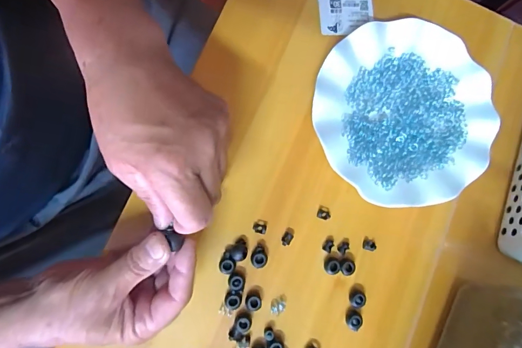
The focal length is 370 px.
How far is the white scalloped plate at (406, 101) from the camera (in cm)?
36.4
